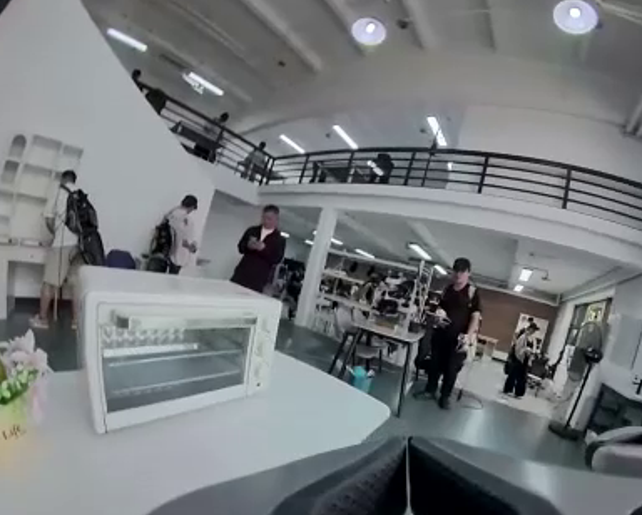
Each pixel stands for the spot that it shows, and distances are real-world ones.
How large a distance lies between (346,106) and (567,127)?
4.371 m

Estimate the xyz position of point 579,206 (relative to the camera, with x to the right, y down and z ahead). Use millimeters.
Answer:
(3381, -950, 2329)

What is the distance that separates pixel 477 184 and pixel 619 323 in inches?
110.37

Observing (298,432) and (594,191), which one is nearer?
(298,432)

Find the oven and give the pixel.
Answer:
[174, 341]

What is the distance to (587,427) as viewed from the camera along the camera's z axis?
130.3 cm

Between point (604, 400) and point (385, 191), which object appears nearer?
point (604, 400)

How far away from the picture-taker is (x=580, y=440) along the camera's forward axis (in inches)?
50.24

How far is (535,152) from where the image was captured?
9.523 ft

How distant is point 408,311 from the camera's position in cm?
346.9

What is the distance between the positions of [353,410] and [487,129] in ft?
15.404

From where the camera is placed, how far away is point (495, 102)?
3.493 meters

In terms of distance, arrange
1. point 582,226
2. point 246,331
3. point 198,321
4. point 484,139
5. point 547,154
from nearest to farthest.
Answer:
point 198,321, point 246,331, point 582,226, point 547,154, point 484,139

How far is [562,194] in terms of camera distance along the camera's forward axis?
2.514 meters

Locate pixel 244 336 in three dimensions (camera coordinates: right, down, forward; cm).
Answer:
(-18.4, 17.8, 58.6)

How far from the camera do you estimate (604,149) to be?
2205mm

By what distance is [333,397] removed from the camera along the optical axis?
2.267 ft

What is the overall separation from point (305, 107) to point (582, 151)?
5.952 m
